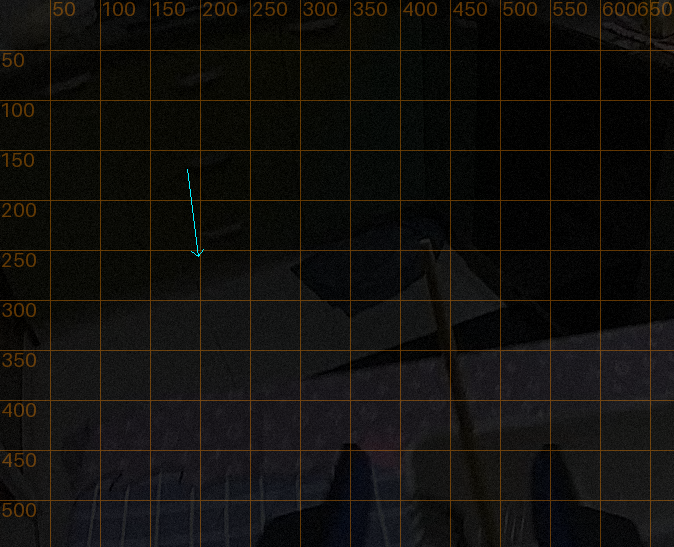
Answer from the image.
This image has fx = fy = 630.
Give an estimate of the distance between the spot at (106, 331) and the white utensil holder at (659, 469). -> Roughly 5.7 ft.
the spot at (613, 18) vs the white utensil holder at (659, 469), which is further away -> Looks like the spot at (613, 18).
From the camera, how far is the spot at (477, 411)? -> Maybe 1.5 ft.
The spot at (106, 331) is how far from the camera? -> It's 5.8 ft away.
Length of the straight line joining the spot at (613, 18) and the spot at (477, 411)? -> I'd say 3.4 ft.
